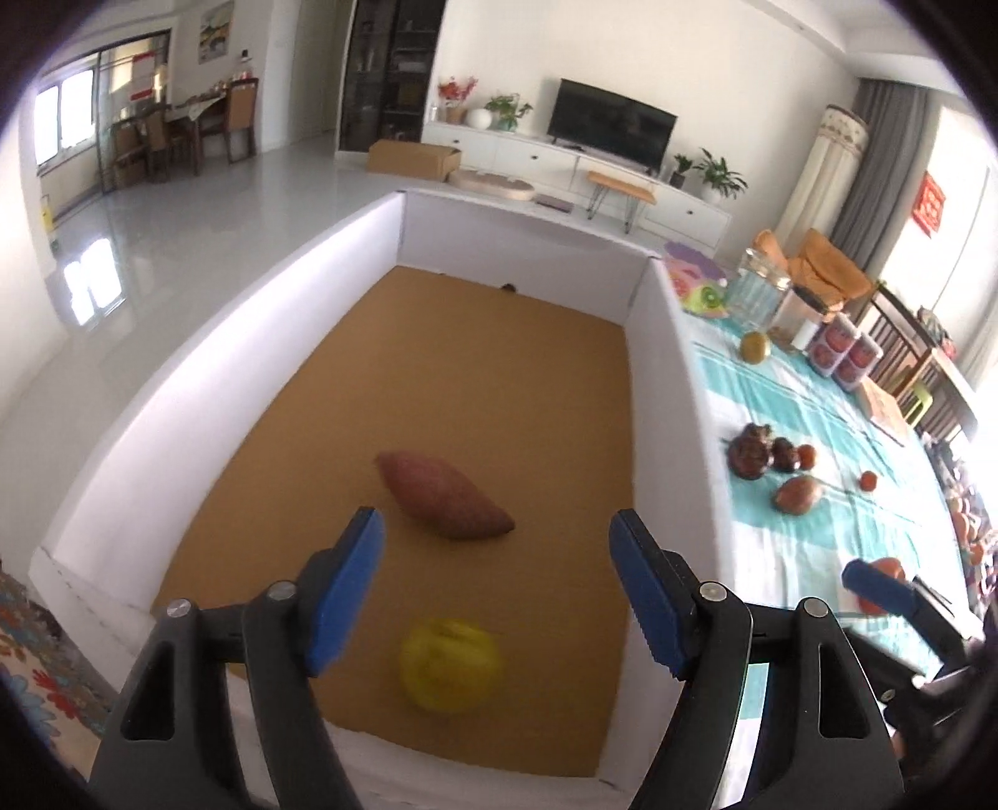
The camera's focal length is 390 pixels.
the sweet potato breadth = 0.038 m
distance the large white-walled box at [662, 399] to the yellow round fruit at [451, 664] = 0.225 m
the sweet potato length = 0.089 m
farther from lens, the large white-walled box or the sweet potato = the large white-walled box
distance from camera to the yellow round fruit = 0.143 m
